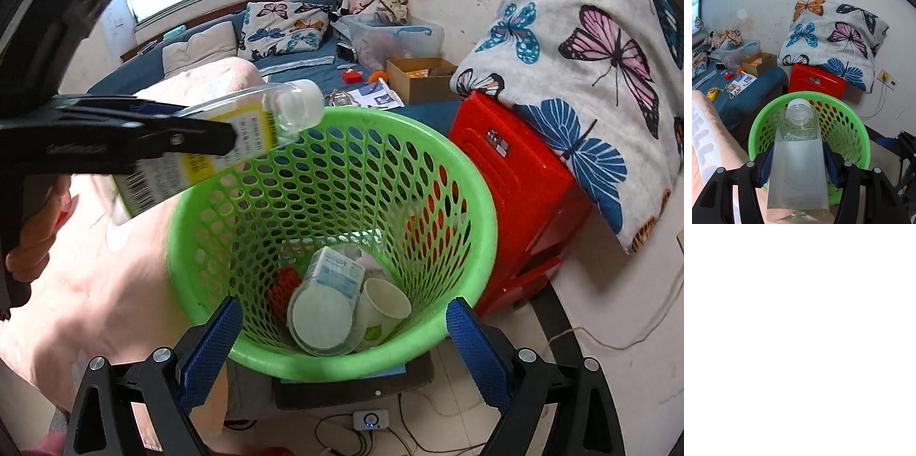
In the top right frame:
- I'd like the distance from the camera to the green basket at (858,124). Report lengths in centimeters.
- 24.5 cm
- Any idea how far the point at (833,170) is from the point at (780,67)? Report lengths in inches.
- 38.1 in
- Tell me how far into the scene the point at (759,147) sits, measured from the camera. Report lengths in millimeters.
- 187 mm
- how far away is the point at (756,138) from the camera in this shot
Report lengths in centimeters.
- 18.5 cm
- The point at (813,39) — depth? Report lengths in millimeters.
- 445 mm
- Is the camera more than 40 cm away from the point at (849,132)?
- no
